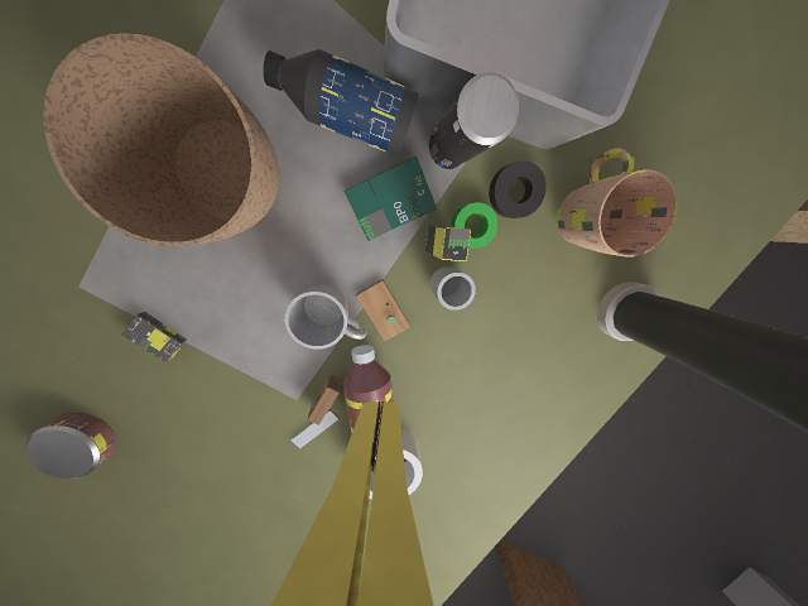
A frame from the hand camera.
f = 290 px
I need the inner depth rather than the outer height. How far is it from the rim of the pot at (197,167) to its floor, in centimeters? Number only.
12.0
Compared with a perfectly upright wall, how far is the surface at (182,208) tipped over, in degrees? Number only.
17
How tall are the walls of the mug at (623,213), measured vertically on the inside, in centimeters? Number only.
8.4
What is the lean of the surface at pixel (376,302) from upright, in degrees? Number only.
90
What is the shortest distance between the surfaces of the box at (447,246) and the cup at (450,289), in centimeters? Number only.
2.0
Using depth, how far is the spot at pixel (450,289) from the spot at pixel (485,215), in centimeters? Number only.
10.9
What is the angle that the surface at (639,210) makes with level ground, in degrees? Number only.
85
